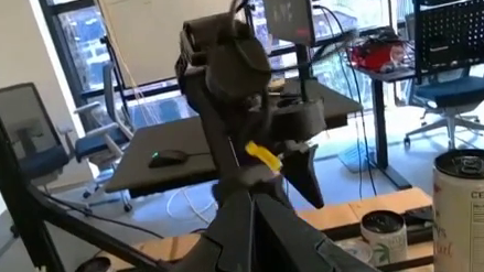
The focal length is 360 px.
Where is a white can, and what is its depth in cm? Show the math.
Location: (384, 228)
Endpoints: (379, 211), (389, 264)
Apparent size = √((389 - 379)² + (264 - 211)²) = 54 px
True size ≈ 7.0 cm
Distance from the camera = focal length × true size / apparent size = 360 × 7.0 / 54 = 46.7 cm
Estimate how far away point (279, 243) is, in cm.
7.3
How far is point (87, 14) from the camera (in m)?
3.410
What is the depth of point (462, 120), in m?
2.765
